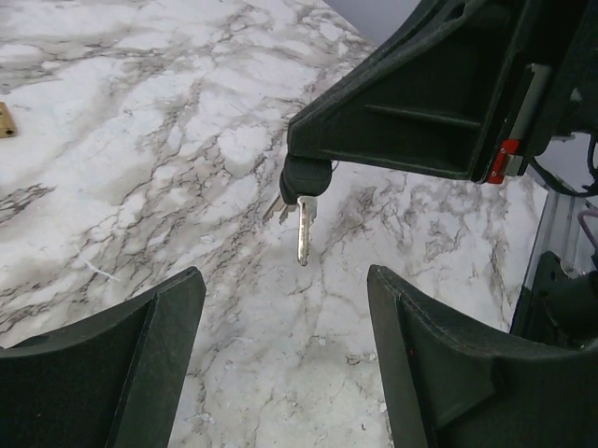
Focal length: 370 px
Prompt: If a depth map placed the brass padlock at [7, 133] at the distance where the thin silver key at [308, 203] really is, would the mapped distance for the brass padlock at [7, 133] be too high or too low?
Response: too low

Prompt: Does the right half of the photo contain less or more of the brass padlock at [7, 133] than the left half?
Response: less

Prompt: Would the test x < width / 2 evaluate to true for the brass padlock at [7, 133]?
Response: yes

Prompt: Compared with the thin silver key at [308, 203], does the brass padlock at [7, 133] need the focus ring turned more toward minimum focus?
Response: no

